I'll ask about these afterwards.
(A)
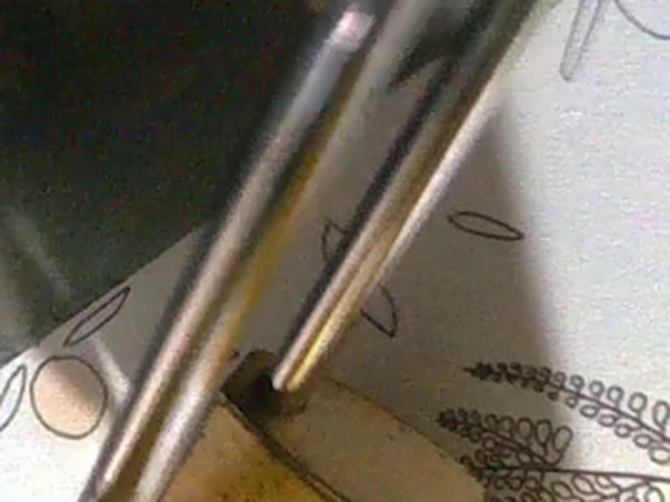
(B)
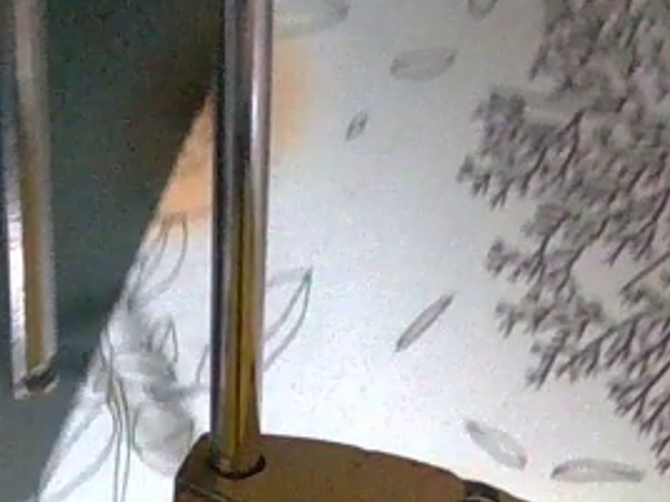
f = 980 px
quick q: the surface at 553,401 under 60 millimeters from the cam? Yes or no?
No

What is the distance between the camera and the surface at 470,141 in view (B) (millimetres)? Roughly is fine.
Looks like 121 millimeters.

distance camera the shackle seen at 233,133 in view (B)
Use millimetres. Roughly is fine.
It's 78 millimeters away.

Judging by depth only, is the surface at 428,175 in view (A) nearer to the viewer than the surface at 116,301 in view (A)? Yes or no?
Yes

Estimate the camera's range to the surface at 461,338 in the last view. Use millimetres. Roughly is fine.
Estimated at 120 millimeters.

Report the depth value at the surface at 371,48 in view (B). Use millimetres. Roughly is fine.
The surface at 371,48 in view (B) sits about 125 millimeters away.

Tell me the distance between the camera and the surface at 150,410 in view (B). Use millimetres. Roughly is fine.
131 millimeters.

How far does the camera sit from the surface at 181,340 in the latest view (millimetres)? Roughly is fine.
I'd estimate 130 millimeters.

